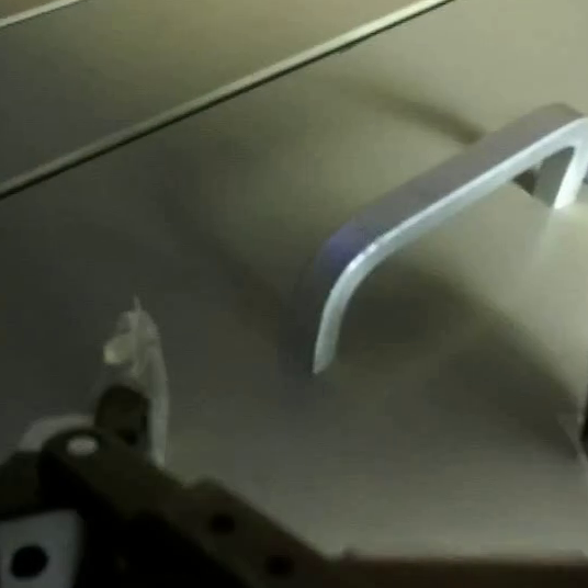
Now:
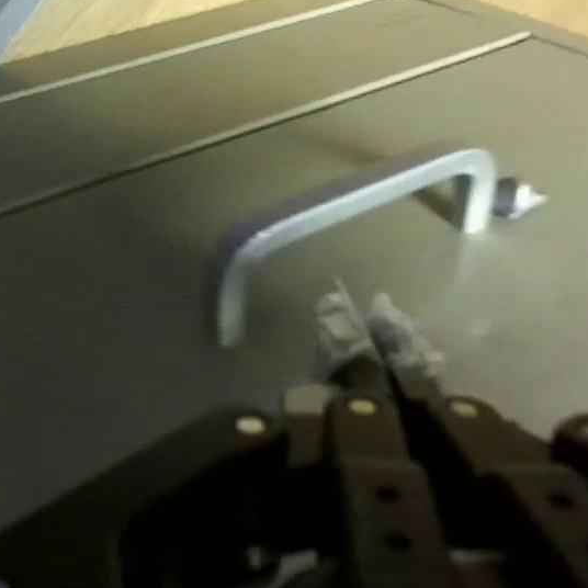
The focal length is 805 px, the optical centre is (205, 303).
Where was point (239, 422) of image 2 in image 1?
on the gripper
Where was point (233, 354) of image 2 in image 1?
[324, 381]
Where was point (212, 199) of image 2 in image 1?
[250, 168]
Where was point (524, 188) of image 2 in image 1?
out of view
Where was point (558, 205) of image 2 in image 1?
out of view
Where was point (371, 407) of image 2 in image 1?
on the gripper
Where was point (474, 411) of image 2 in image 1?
on the gripper
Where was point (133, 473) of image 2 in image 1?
on the gripper
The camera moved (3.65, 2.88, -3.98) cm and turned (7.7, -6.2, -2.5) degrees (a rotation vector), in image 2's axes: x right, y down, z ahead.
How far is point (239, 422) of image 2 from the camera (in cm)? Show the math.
Same point in image 1: it moves with the camera, so can't triangulate
Estimated depth ~ 11.9 cm
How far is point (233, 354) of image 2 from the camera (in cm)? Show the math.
Same point in image 1: (324, 381)
Lens distortion: small
Without the rotation = (324, 381) rotated by (-7.7, 6.2, 2.5) degrees = (413, 503)
Parallax in x = 413 - 233 = 180 px
Pixels from centre = 413 - 205 = 208 px
Depth = (focal length * move right - pixels from centre * move ahead) / parallax = (805 * 3.65 - 208 * (-3.98)) / 180 = (2938.25 - (-827.84)) / 180 = 3766.09 / 180 = 20.9 cm
